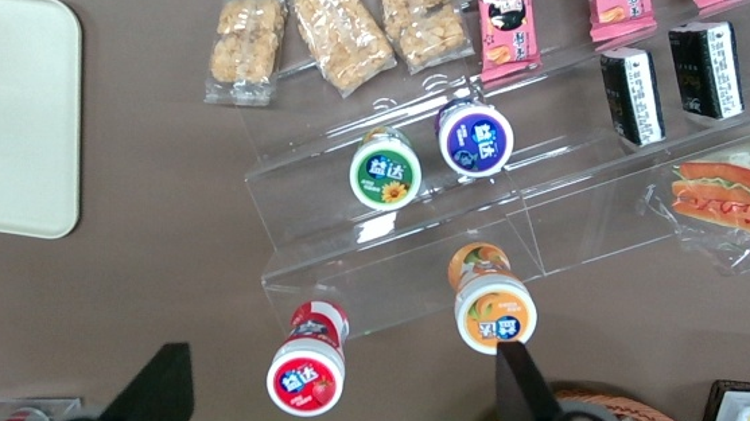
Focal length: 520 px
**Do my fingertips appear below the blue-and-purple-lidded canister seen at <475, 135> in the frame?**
Yep

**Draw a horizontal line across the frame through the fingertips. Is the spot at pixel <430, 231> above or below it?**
Above

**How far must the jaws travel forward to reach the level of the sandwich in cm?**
21.4

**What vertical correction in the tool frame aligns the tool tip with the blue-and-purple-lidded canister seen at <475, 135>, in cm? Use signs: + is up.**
+4.8

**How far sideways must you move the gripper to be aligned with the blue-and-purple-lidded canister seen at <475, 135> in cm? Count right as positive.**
+7.9

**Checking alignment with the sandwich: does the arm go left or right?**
right

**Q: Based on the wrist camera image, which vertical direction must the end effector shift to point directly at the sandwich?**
up

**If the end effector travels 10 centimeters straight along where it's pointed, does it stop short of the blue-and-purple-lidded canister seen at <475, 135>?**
Yep

